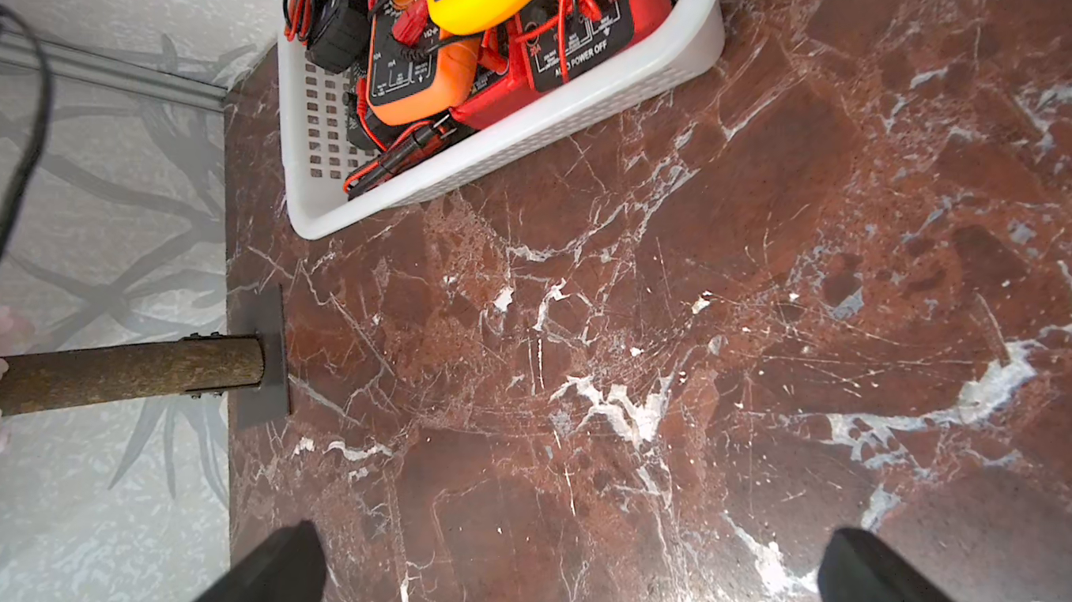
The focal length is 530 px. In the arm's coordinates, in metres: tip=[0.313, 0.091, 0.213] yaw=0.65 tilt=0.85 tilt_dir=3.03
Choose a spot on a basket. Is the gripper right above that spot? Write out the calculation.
Basket: pixel (677, 53)
Where the gripper would land: (845, 392)
Offset right in the image ≈ -0.033 m
Offset up in the image ≈ 0.130 m
Image right, in the arm's axes = (cos(yaw), sin(yaw)) = (cos(0.65), sin(0.65)) = (0.796, 0.605)
Image up, in the arm's axes = (-sin(yaw), cos(yaw)) = (-0.605, 0.796)
Move = offset right · image right + offset up · image up = -0.033 · (0.796, 0.605) + 0.130 · (-0.605, 0.796) = (-0.105, 0.084) m
New position = tip + move = (0.313, 0.091) + (-0.105, 0.084) = (0.208, 0.175) m
Distance to move = √((-0.105)² + 0.084²) = 0.134 m
Lined up (within 0.02 m)? 0.134 ≥ 0.02, so no
